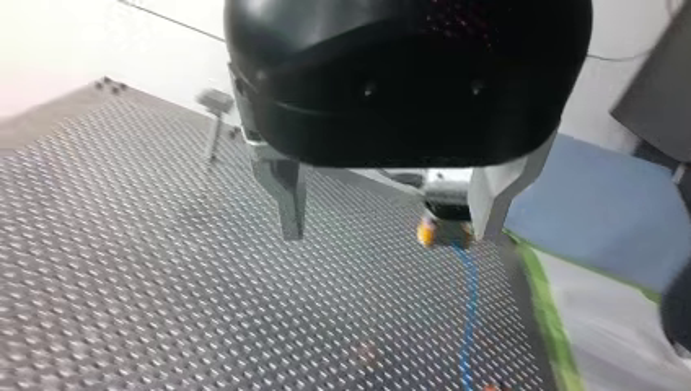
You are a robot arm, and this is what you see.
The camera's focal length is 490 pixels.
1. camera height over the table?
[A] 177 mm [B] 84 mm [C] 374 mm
[C]
